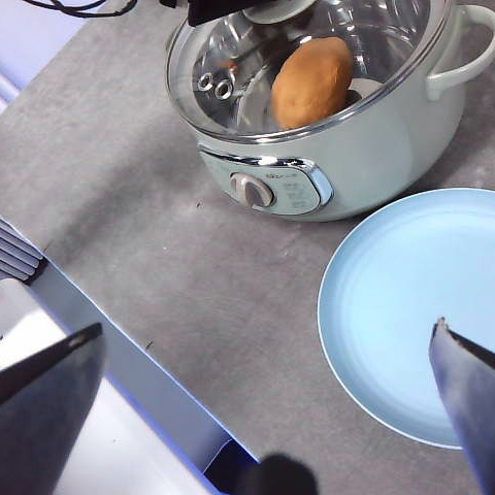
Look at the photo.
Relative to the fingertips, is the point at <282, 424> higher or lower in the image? lower
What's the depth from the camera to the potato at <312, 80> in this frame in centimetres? 39.7 cm
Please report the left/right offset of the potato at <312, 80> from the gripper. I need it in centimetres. 3.7 cm right
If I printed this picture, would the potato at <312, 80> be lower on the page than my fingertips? no
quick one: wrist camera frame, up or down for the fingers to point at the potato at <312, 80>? up
